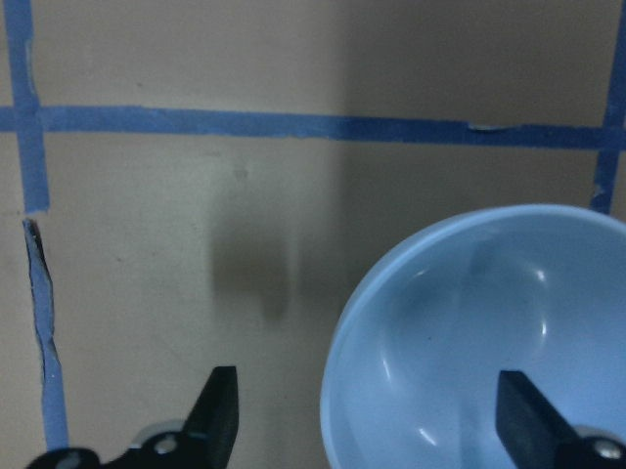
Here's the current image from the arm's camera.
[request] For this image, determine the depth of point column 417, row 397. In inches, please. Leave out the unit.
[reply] 7.8
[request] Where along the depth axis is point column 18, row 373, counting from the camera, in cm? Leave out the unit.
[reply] 20.3
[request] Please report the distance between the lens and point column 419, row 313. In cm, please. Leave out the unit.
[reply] 19.3
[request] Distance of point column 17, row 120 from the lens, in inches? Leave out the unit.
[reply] 7.1
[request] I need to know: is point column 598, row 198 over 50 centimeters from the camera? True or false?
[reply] false
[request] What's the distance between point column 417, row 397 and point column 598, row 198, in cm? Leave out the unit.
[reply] 12.0
